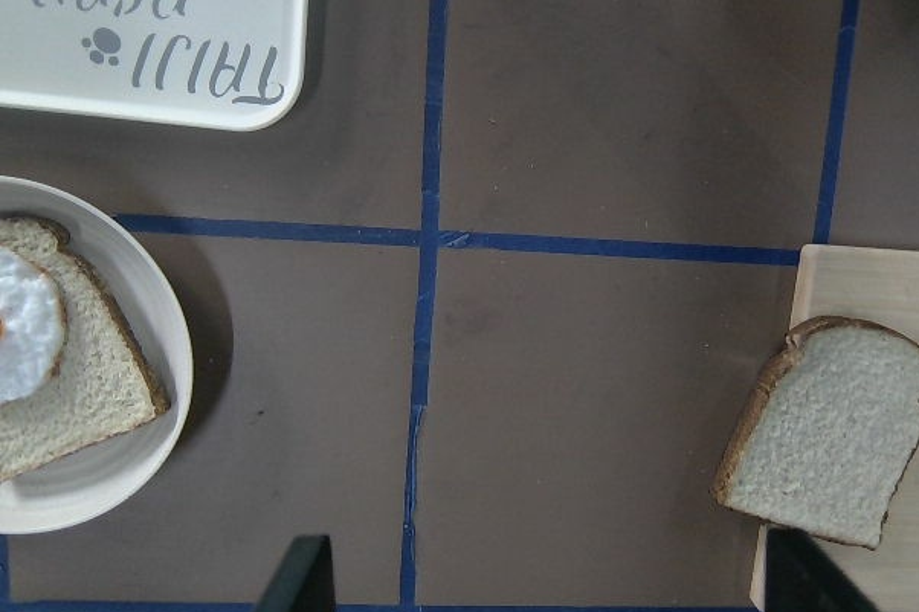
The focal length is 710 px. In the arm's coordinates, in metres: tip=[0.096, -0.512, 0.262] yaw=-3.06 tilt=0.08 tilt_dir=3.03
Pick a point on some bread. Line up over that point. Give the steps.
Bread: at (832, 421)
Where the gripper would land: (479, 341)
Gap right in the picture ≈ 0.210 m
Gap up in the picture ≈ -0.052 m
Picture right, in the arm's axes = (cos(yaw), sin(yaw)) = (cos(-3.06), sin(-3.06)) = (-0.997, -0.082)
Picture up, in the arm's axes = (-sin(yaw), cos(yaw)) = (0.082, -0.997)
Move = gap right · picture right + gap up · picture up = 0.210 · (-0.997, -0.082) + (-0.052) · (0.082, -0.997) = (-0.214, 0.035) m
New position = tip + move = (0.096, -0.512) + (-0.214, 0.035) = (-0.118, -0.477) m
Distance to move = √((-0.214)² + 0.035²) = 0.217 m
Lined up before the move (within 0.02 m)? 0.217 ≥ 0.02, so no
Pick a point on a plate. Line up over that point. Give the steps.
Plate: at (77, 489)
Where the gripper would land: (479, 341)
Gap right in the picture ≈ -0.237 m
Gap up in the picture ≈ -0.078 m
Picture right, in the arm's axes = (cos(yaw), sin(yaw)) = (cos(-3.06), sin(-3.06)) = (-0.997, -0.082)
Picture up, in the arm's axes = (-sin(yaw), cos(yaw)) = (0.082, -0.997)
Move = gap right · picture right + gap up · picture up = -0.237 · (-0.997, -0.082) + (-0.078) · (0.082, -0.997) = (0.230, 0.097) m
New position = tip + move = (0.096, -0.512) + (0.230, 0.097) = (0.326, -0.415) m
Distance to move = √(0.230² + 0.097²) = 0.250 m
Lined up before the move (within 0.02 m)? 0.250 ≥ 0.02, so no
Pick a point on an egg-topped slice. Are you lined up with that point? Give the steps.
Egg-topped slice: at (32, 310)
Where the gripper would land: (479, 341)
Gap right in the picture ≈ -0.240 m
Gap up in the picture ≈ 0.031 m
Picture right, in the arm's axes = (cos(yaw), sin(yaw)) = (cos(-3.06), sin(-3.06)) = (-0.997, -0.082)
Picture up, in the arm's axes = (-sin(yaw), cos(yaw)) = (0.082, -0.997)
Move = gap right · picture right + gap up · picture up = -0.240 · (-0.997, -0.082) + 0.031 · (0.082, -0.997) = (0.242, -0.011) m
New position = tip + move = (0.096, -0.512) + (0.242, -0.011) = (0.338, -0.523) m
Distance to move = √(0.242² + (-0.011)²) = 0.242 m
Lined up (within 0.02 m)? 0.242 ≥ 0.02, so no
